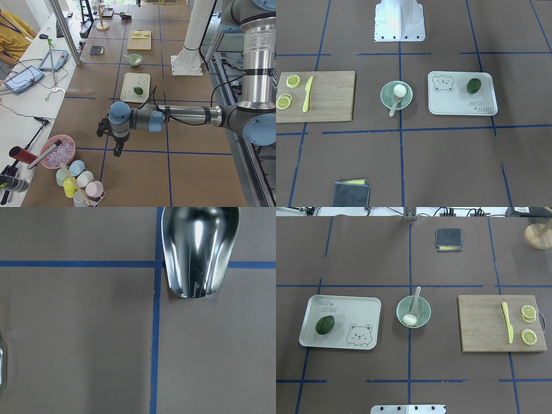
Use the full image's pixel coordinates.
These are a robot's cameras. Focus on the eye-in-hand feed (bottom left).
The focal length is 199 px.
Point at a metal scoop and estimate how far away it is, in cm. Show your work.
Position in the image: (199, 248)
Opposite edges: (164, 252), (231, 252)
Apparent span = 231 − 164 = 67 px
Real span ≈ 8.9 cm
Depth = focal length × real span / apparent span = 199 × 8.9 / 67 = 26.4 cm
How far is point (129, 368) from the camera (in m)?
0.30
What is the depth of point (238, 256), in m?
0.29
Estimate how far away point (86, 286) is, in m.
0.31
